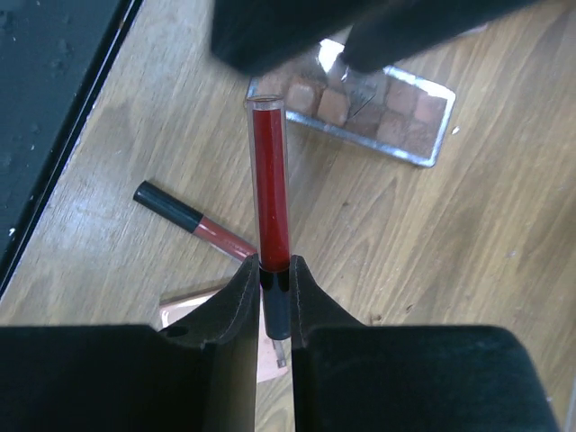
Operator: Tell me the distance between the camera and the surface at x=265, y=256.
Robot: about 13.8 centimetres
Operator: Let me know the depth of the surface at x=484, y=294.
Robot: about 26.9 centimetres
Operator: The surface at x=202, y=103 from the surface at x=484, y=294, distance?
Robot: about 24.5 centimetres
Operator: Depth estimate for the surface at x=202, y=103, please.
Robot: about 20.6 centimetres
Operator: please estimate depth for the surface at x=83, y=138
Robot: about 19.5 centimetres
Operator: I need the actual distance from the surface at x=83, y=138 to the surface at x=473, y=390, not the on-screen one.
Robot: about 21.8 centimetres
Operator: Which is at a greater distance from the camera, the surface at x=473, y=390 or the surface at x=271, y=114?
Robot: the surface at x=271, y=114
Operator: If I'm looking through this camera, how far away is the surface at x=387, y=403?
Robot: about 3.0 centimetres
